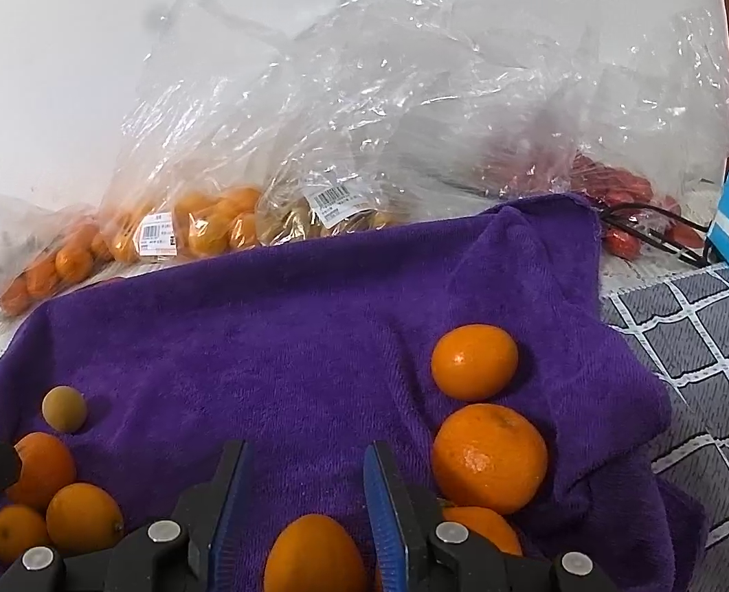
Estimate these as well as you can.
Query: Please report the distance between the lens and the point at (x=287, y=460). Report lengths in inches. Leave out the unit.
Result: 6.4
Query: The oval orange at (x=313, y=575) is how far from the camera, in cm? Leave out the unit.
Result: 10.0
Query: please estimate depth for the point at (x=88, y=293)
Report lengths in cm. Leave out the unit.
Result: 25.0
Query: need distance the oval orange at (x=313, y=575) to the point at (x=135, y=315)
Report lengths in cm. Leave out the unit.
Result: 21.4
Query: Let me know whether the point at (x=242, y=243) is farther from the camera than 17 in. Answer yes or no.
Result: No
